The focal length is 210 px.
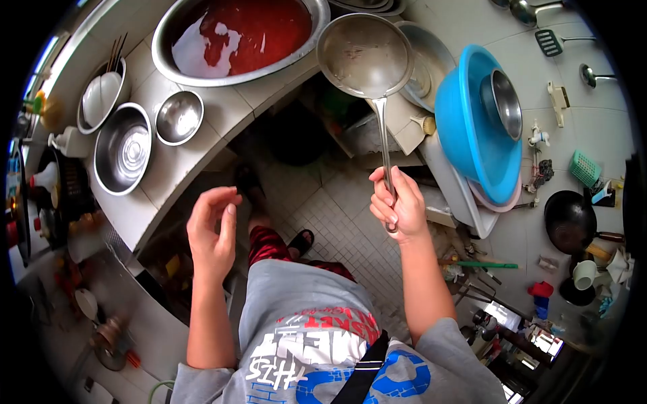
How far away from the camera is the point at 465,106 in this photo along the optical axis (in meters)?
0.292

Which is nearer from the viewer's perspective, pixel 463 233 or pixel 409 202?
pixel 409 202

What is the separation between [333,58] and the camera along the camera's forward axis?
246 millimetres

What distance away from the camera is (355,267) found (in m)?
1.380

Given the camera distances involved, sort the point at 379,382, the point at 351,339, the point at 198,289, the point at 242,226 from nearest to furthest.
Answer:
the point at 379,382
the point at 198,289
the point at 351,339
the point at 242,226

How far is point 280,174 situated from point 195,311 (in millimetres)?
951

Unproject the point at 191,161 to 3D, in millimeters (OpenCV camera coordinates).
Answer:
(-312, -106, 409)

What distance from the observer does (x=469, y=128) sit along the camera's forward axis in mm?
306

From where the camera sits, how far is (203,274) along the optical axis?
23.7cm

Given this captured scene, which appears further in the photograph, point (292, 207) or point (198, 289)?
point (292, 207)

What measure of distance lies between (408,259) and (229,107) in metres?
0.500

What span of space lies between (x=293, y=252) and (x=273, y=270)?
63.7 cm

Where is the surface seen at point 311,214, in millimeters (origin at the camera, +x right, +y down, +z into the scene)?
(-71, 54, 1245)

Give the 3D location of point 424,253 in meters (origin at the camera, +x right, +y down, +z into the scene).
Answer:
(0.166, 0.079, 0.310)

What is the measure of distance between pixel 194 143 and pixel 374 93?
403 millimetres

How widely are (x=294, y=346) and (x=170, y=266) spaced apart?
0.679m

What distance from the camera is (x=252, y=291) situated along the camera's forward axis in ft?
1.560

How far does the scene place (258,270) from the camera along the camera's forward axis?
0.536 metres

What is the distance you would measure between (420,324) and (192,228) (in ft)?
1.376

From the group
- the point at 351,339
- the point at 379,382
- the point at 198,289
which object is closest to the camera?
the point at 379,382

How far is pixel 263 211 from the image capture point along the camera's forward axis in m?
1.143

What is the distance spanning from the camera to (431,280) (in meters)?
0.309

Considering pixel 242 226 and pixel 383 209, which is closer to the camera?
pixel 383 209
